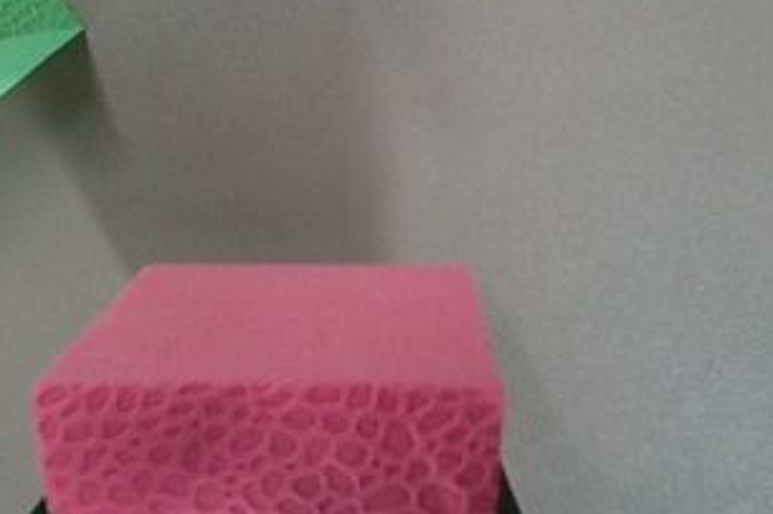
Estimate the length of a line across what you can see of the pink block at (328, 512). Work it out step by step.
Real span: about 5.9 cm
Edge pixels: (51, 512), (492, 512)
Apparent span = 492 - 51 = 441 px
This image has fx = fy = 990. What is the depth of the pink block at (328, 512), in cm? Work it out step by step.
Depth = focal length * real span / apparent span = 990 * 5.9 / 441 = 13.2 cm
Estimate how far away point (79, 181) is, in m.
0.244
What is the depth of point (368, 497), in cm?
12.7
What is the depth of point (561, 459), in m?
0.246
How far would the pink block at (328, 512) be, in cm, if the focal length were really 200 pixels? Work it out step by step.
Depth = focal length * real span / apparent span = 200 * 5.9 / 441 = 2.7 cm
